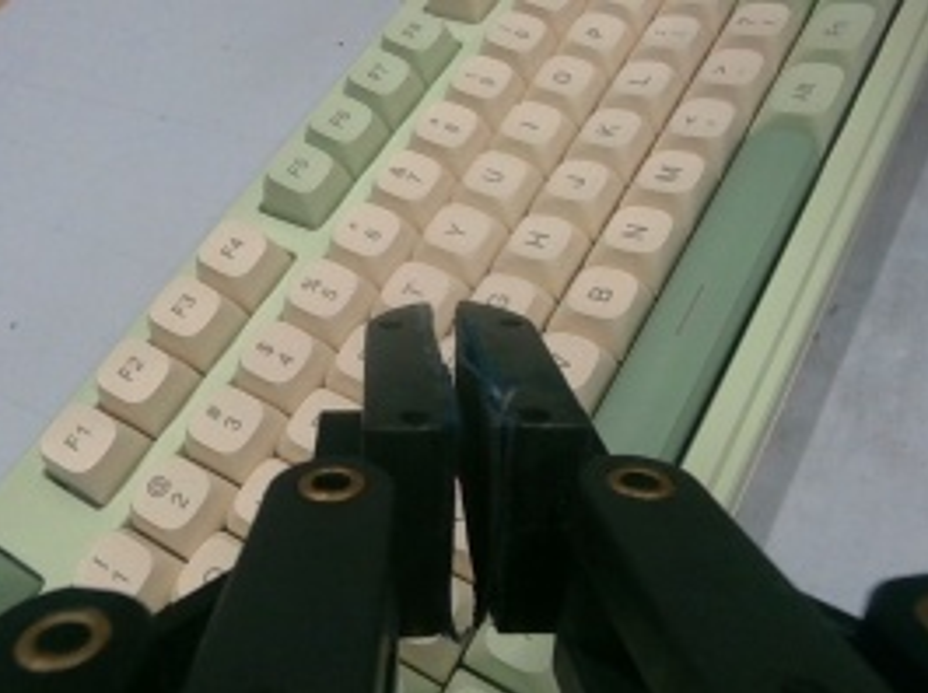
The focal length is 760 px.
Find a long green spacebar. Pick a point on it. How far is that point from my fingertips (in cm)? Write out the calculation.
Where the fingertips would meet: pixel (437, 388), depth ≈ 10.8 cm
Long green spacebar: pixel (674, 365), depth ≈ 15.0 cm
Ahead = object depth − fingertip depth = 15.0 − 10.8 = 4.2 cm
Right of the fingertips ≈ 4.9 cm
Down from the fingertips ≈ -0.6 cm
Distance = √(ahead² + right² + down²) = √(4.2² + 4.9² + (-0.6)²) = 6.5 cm
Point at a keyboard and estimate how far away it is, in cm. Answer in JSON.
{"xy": [590, 166], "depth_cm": 18.0}
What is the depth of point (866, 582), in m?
0.147
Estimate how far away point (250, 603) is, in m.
0.061
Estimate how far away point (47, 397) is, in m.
0.227
